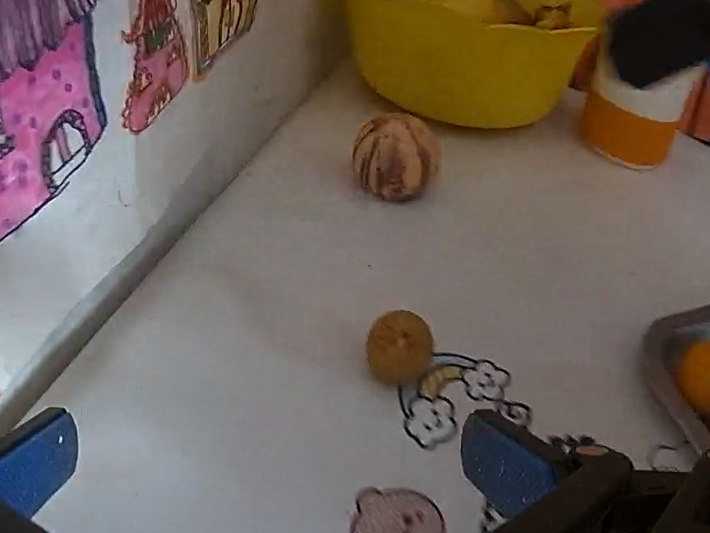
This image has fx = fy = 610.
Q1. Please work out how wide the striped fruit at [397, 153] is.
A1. 0.049 m.

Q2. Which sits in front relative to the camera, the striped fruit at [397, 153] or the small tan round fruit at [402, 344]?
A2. The small tan round fruit.

